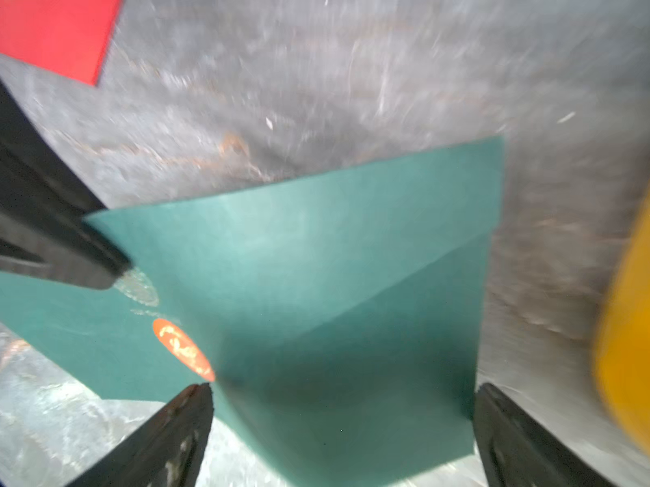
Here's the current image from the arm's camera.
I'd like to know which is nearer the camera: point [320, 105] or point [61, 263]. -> point [61, 263]
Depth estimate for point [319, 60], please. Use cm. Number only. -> 15.4
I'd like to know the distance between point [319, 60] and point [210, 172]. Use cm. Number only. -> 8.9
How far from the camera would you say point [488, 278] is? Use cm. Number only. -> 12.8
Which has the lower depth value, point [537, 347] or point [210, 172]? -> point [537, 347]
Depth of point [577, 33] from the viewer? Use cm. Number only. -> 12.1
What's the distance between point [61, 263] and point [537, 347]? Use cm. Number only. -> 18.6
